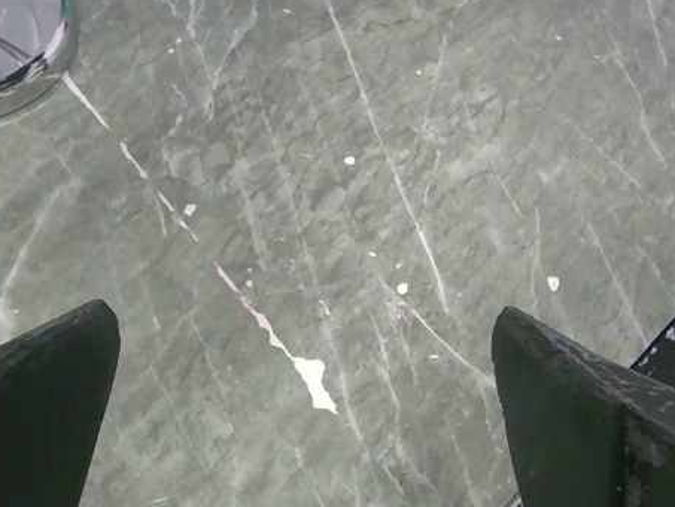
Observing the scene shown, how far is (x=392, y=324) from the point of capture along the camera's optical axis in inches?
15.71

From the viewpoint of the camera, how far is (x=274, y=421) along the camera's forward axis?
0.36m

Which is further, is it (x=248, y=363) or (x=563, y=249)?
(x=563, y=249)

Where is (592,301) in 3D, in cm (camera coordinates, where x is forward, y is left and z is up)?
(43.6, -17.1, -3.3)

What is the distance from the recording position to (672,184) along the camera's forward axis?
0.49m

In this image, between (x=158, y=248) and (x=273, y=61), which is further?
(x=273, y=61)

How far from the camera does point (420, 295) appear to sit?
411 mm

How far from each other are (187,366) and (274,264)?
0.264ft

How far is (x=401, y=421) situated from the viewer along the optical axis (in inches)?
14.90

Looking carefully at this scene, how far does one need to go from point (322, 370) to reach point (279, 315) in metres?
0.04

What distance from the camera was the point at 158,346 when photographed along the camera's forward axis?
364 millimetres

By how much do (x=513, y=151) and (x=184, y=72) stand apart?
0.24 metres

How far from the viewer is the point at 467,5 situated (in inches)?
20.23

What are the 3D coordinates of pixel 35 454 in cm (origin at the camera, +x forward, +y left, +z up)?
(10.7, 5.0, -3.3)

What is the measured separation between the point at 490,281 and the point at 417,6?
0.23m

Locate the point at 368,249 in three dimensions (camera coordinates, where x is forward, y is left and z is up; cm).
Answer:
(41.5, -2.0, 0.2)

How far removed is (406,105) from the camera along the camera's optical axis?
46.4 cm

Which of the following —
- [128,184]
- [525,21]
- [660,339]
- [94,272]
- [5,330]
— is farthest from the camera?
[525,21]

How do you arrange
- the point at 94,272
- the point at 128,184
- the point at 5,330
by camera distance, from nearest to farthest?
the point at 5,330 < the point at 94,272 < the point at 128,184

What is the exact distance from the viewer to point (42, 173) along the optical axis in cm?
38.7

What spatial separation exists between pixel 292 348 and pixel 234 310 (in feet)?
0.13

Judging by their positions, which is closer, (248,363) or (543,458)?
(543,458)

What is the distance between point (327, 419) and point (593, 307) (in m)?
0.20
